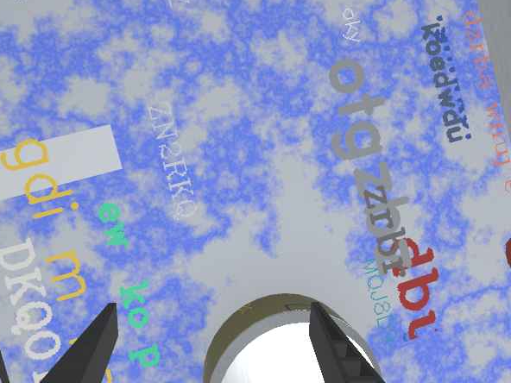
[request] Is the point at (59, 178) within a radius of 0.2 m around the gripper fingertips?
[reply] Yep
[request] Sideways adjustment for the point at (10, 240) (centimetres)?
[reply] left by 10.1
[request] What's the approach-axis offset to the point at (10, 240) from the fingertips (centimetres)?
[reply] 5.6
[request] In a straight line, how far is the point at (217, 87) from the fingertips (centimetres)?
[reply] 11.7
